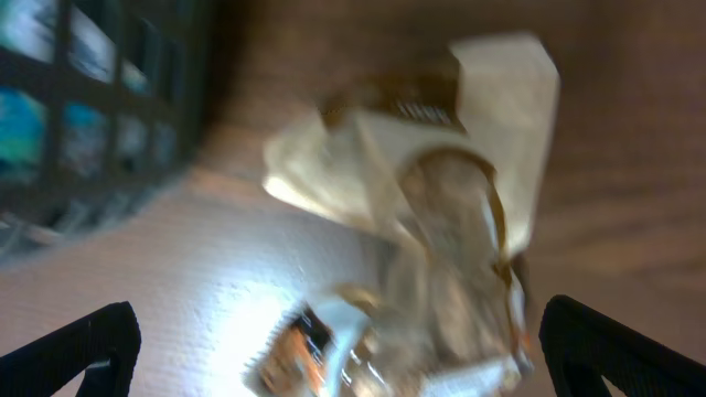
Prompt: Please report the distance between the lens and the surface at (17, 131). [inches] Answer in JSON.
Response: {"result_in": 3.4}

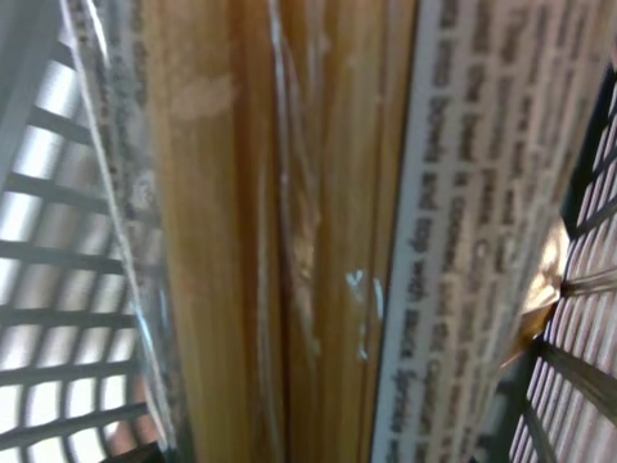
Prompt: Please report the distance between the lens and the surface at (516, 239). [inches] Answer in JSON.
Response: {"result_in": 2.1}

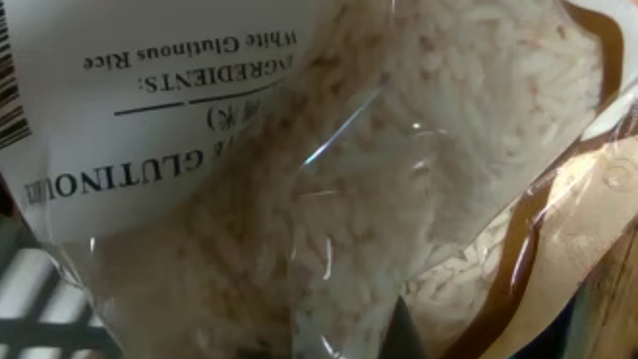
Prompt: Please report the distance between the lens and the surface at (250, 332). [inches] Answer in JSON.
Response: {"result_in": 3.2}

